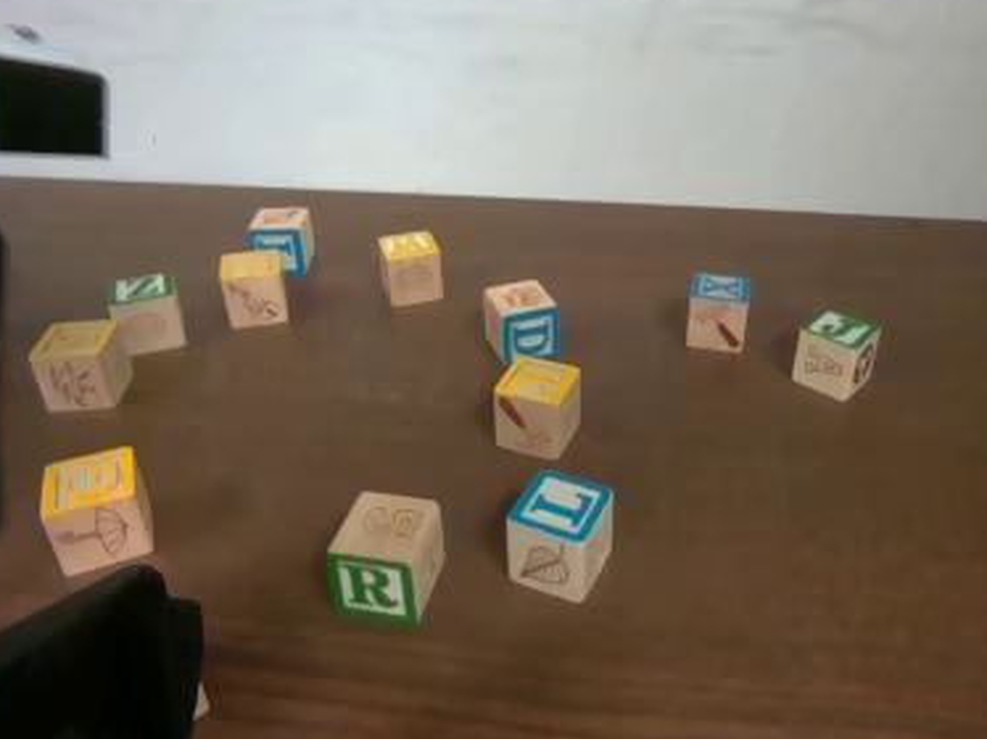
I need the approach-axis distance from the fingertips to the wooden block at pixel (563, 510). A rough figure will do. Tell me briefly. 18 centimeters forward.
